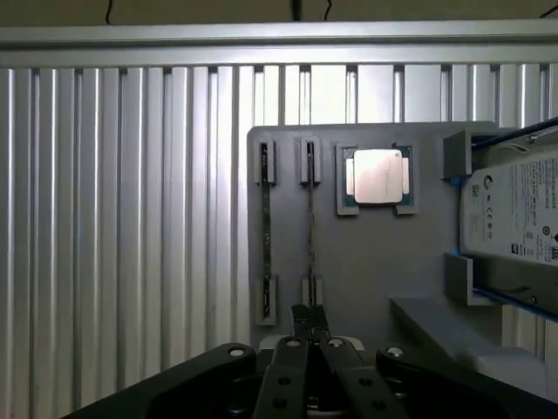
Q1. Give the 3D distance separating the processor chip at (377, 176) and the grey fixture plate at (366, 262). A rough figure will do.
A1. 70 mm

Q2. Give the 3D distance separating the point at (382, 132) and the point at (498, 61). A rough figure will do.
A2. 117 mm

Q3. Give the 3D distance separating the point at (119, 133) and the point at (494, 296). A rough figure will do.
A3. 323 mm

